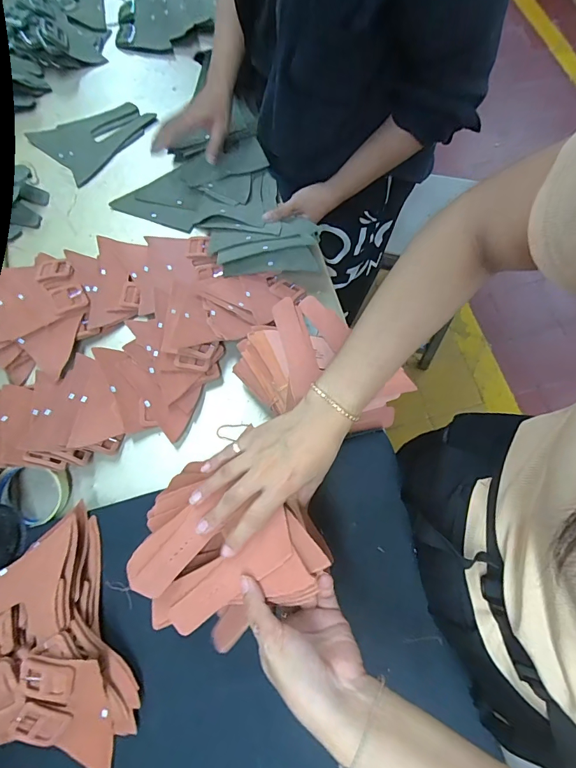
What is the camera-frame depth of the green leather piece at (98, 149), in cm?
77.7
